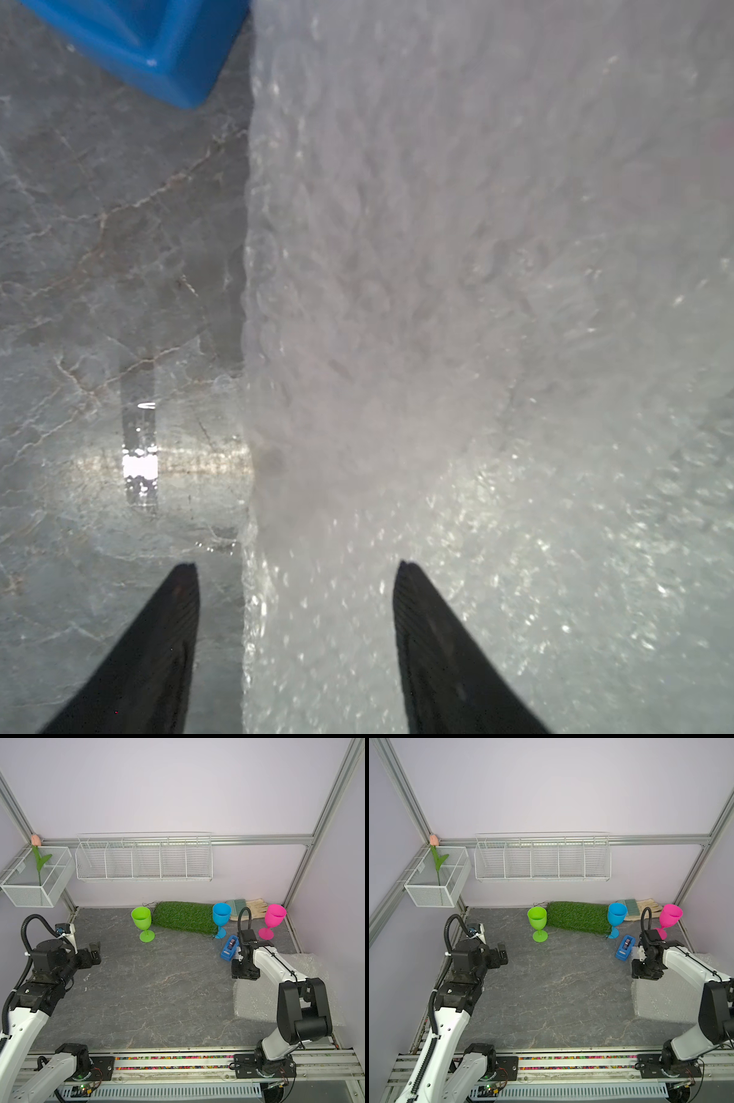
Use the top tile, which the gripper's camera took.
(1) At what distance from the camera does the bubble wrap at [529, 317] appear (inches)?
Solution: 5.1 in
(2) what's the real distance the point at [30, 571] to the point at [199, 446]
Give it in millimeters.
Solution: 92 mm
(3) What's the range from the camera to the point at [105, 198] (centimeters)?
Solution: 11.0 cm
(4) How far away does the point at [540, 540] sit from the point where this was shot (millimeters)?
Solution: 151 mm
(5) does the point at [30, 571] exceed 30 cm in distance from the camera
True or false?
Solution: False
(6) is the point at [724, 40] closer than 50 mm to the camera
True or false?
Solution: False
